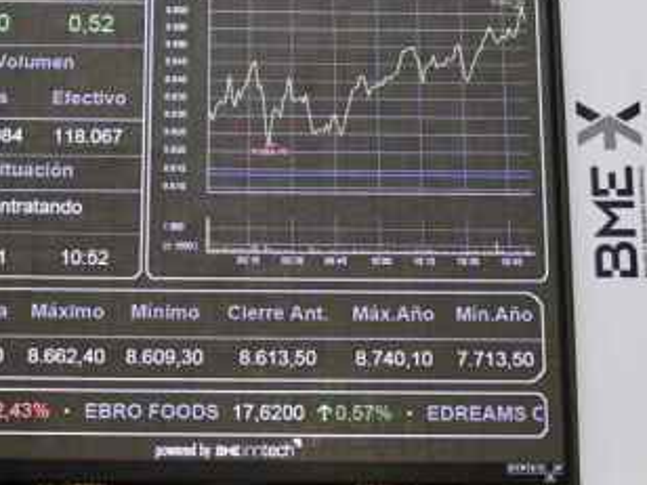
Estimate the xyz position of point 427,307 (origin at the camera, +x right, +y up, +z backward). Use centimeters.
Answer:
(54, -34, -838)

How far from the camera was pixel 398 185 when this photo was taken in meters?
8.55

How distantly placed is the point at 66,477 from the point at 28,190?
5.04 ft

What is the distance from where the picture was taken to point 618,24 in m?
9.16

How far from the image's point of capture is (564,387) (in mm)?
8480

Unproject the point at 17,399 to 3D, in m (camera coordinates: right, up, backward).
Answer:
(-1.57, -0.81, -8.12)

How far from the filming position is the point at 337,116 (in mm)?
8627

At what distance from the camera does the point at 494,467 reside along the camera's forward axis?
8236 mm

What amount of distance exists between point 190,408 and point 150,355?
342 millimetres

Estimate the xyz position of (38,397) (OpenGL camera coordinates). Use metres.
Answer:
(-1.46, -0.80, -8.11)

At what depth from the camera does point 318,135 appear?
28.2 feet

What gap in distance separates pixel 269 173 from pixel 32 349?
157 cm

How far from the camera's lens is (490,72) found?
8788 mm

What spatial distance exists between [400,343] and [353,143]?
1114 mm

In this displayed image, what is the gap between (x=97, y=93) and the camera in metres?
8.55

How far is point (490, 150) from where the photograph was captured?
28.4 ft

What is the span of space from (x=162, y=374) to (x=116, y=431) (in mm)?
373

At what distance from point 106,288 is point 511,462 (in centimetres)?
227
